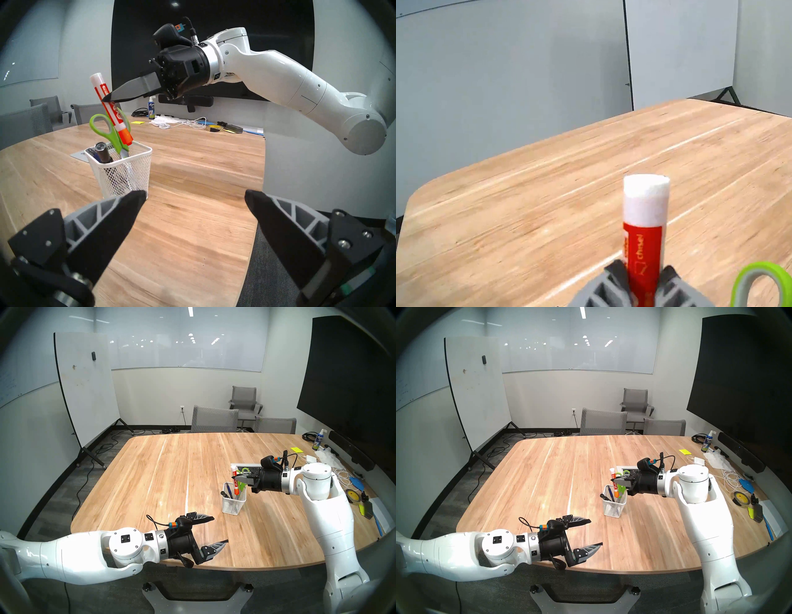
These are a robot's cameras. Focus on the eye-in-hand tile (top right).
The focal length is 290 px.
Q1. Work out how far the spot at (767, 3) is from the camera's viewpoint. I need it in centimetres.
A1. Approx. 220.8cm

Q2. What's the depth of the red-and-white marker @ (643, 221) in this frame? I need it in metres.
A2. Approx. 0.096m

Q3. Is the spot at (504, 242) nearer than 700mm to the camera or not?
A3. Yes

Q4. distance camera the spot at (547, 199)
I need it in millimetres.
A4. Approx. 541mm

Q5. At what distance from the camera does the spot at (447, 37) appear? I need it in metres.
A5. Approx. 1.680m

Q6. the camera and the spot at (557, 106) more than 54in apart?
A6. Yes

